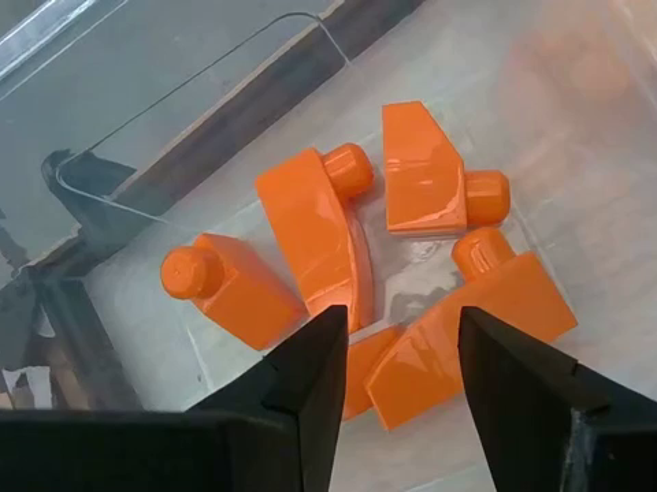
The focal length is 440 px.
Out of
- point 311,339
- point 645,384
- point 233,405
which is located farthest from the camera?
point 645,384

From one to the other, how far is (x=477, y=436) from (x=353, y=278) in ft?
0.348

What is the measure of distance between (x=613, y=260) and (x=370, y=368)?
0.429 feet

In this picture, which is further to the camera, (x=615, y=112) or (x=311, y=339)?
(x=615, y=112)

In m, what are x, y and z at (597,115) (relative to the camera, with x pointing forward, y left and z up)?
(0.216, -0.135, 0.066)

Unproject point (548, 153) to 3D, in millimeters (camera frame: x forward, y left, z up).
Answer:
(222, -113, 48)

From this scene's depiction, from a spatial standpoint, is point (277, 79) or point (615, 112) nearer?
point (615, 112)

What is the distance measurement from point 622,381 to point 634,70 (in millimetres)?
154

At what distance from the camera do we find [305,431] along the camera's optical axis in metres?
0.065

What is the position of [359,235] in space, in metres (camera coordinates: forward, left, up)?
(0.237, -0.017, 0.005)

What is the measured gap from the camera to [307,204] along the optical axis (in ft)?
0.745

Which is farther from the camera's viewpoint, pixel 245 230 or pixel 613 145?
pixel 245 230

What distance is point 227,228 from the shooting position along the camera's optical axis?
277 mm

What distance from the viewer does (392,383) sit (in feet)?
0.624

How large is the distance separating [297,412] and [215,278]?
172 millimetres

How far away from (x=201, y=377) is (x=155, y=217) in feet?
0.349

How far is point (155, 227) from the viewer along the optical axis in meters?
0.294

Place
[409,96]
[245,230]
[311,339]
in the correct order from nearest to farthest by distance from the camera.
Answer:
[311,339] < [409,96] < [245,230]

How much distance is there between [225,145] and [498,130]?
159mm

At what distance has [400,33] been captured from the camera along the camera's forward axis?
0.251m

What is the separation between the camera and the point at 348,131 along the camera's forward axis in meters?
0.258

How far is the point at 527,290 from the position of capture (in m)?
0.189

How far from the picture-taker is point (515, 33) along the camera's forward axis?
0.758ft
